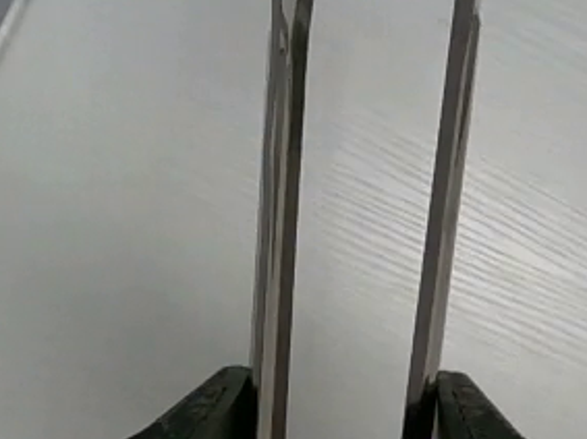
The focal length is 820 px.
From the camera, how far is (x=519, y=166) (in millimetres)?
367

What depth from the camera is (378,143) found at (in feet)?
1.220

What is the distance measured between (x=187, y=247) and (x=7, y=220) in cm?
8.2

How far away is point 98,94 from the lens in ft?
1.253

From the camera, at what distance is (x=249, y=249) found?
0.372 metres

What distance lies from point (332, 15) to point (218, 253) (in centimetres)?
11.9

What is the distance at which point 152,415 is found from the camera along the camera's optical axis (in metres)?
0.369

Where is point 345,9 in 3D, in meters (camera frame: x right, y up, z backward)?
(0.024, 0.095, -0.378)

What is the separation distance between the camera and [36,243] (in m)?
0.379

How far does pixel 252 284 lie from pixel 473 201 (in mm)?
107

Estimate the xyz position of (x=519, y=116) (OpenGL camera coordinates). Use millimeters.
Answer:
(103, 47, -369)

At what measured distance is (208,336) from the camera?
1.215ft

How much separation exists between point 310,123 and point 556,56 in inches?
4.59

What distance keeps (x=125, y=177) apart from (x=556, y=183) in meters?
0.195

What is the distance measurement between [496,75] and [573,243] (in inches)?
3.31

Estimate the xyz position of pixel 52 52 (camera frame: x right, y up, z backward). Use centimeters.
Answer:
(-10.7, 7.4, -38.5)

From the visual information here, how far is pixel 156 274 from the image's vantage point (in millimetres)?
374

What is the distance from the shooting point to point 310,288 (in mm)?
369
